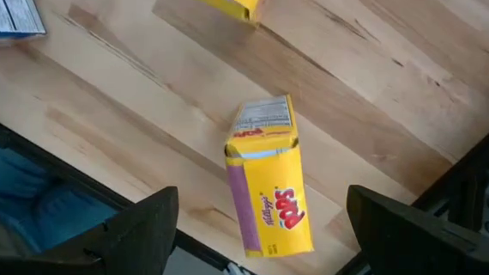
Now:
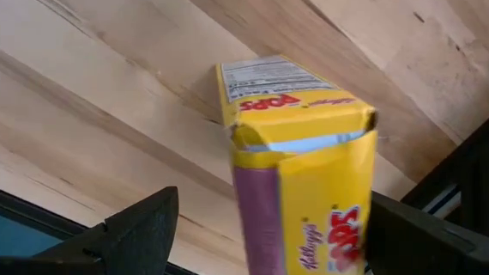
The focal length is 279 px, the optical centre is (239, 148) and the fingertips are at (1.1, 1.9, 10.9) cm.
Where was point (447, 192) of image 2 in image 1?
[441, 204]
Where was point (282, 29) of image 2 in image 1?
[290, 77]
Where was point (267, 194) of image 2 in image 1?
[241, 180]
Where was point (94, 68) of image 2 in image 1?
[164, 106]
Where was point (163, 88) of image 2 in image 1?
[208, 119]
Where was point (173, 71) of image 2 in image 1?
[215, 108]
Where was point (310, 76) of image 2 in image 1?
[286, 115]
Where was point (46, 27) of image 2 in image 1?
[137, 82]
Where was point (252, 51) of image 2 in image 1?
[269, 93]
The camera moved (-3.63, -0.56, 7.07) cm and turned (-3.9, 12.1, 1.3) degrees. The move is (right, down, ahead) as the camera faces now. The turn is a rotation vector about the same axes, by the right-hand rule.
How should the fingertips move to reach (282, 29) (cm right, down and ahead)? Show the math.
Match in image 1: (290, 77)
Lens distortion: small
With the camera's turn undone = (290, 77) rotated by (3.9, -12.1, -1.3) degrees = (229, 57)
Disparity in x = 229 - 282 = -53 px
Pixels from centre = 229 - 239 = -10 px
Depth = (focal length * move right - pixels from centre * move ahead) / disparity = (279 * (-3.63) - (-10) * 7.07) / (-53) = (-1012.77 - (-70.7)) / (-53) = -942.07 / (-53) = 17.8 cm
Right of the camera = (x - centre x) * depth / focal length = (282 - 239) * 17.8 / 279 = 2.7 cm
Down from the camera = (y - centre y) * depth / focal length = (29 - 148) * 17.8 / 279 = -7.6 cm
Offset = (right, down, depth) - fingertips = (2.7, -7.6, 17.8) - (1.1, 1.9, 10.9) = (1.6, -9.5, 6.9) cm
Is that point where the fingertips would close? no
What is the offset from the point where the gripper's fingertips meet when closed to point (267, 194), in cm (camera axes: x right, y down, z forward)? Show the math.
Match in image 1: (241, 180)
Lens distortion: small
With the camera's turn undone = (241, 180) rotated by (3.9, -12.1, -1.3) degrees = (182, 162)
Disparity in x = 182 - 267 = -85 px
Pixels from centre = 182 - 239 = -57 px
Depth = (focal length * move right - pixels from centre * move ahead) / disparity = (279 * (-3.63) - (-57) * 7.07) / (-85) = (-1012.77 - (-402.99)) / (-85) = -609.78 / (-85) = 7.2 cm
Right of the camera = (x - centre x) * depth / focal length = (267 - 239) * 7.2 / 279 = 0.7 cm
Down from the camera = (y - centre y) * depth / focal length = (194 - 148) * 7.2 / 279 = 1.2 cm
Offset = (right, down, depth) - fingertips = (0.7, 1.2, 7.2) - (1.1, 1.9, 10.9) = (-0.4, -0.7, -3.7) cm
Is that point where the fingertips would close? no
